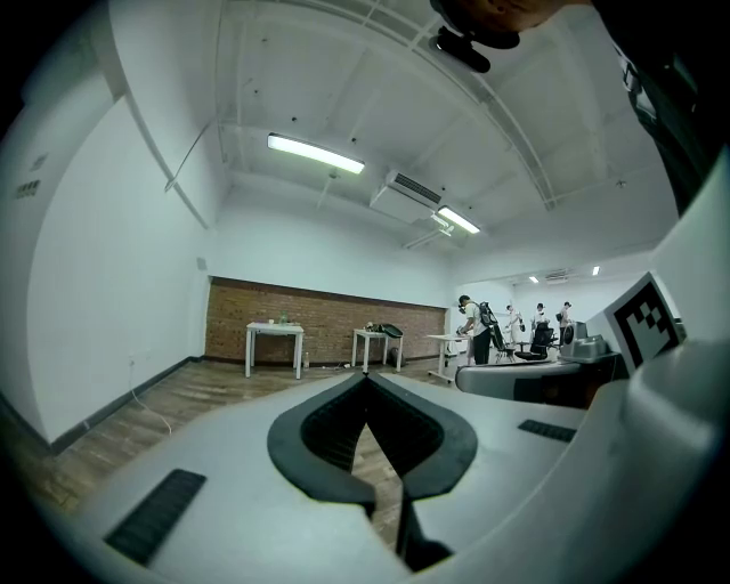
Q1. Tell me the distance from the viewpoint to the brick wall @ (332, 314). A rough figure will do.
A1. ~3.38 m

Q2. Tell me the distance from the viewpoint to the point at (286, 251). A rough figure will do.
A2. ~2.95 m

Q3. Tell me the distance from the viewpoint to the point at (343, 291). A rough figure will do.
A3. ~3.40 m

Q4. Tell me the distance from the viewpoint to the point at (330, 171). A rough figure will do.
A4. ~2.11 m

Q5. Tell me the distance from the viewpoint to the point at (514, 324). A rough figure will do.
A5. ~4.28 m

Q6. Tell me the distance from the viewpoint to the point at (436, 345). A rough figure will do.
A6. ~4.65 m

